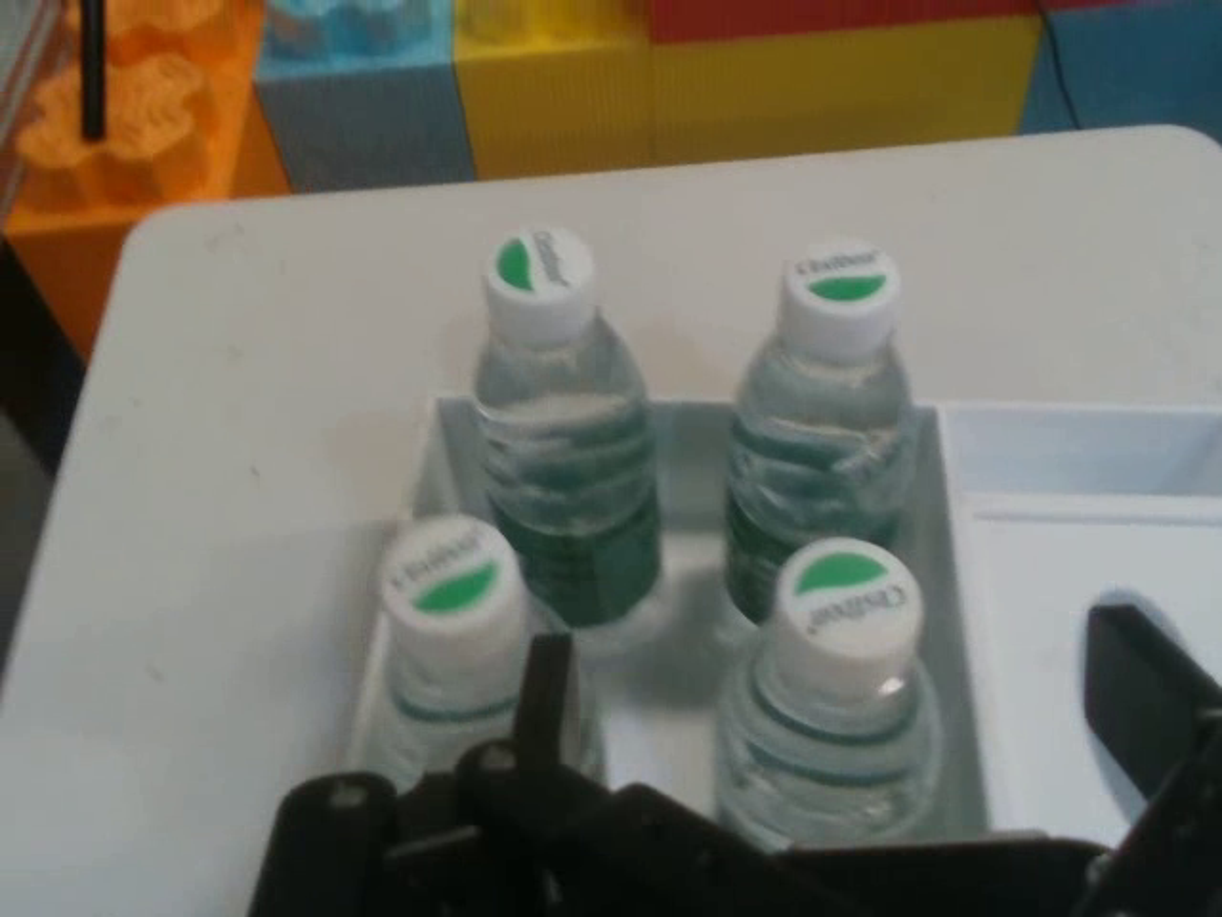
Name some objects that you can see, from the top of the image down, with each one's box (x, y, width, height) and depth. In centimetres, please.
1. blue building block: [256, 0, 219, 191]; 89.3 cm
2. blue building block: [1020, 0, 202, 141]; 90.4 cm
3. yellow building block: [454, 0, 199, 180]; 89.4 cm
4. orange building block: [4, 0, 284, 359]; 79.2 cm
5. yellow building block: [653, 17, 388, 147]; 90.8 cm
6. clear plastic water bottle: [475, 227, 186, 421]; 35.5 cm
7. clear plastic water bottle: [726, 241, 190, 382]; 34.5 cm
8. white plastic tray: [409, 397, 813, 445]; 40.3 cm
9. clear plastic water bottle: [367, 516, 234, 275]; 26.0 cm
10. clear plastic water bottle: [716, 539, 229, 311]; 28.4 cm

